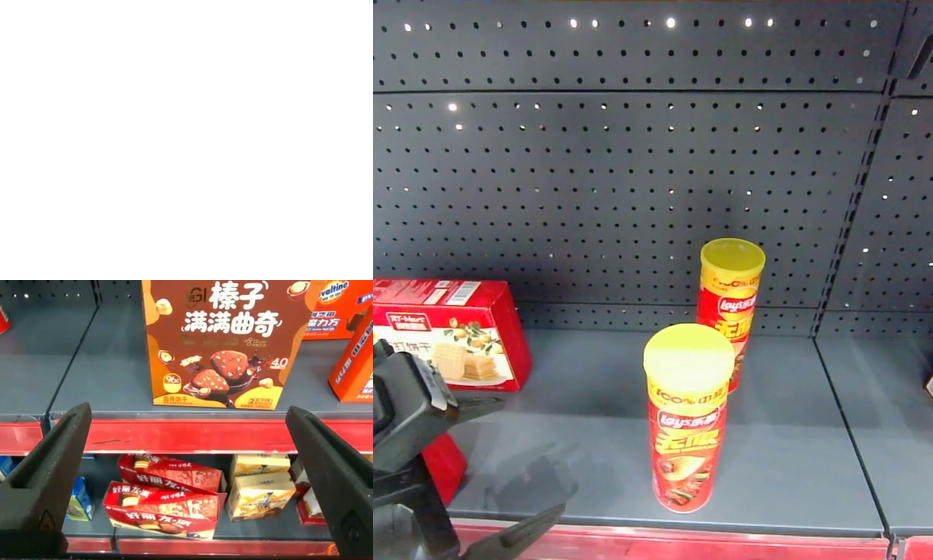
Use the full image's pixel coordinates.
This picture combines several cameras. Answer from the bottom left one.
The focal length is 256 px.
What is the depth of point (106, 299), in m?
0.49
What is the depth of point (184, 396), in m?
0.27
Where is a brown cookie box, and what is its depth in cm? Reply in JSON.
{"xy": [221, 342], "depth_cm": 21.9}
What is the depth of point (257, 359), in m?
0.23
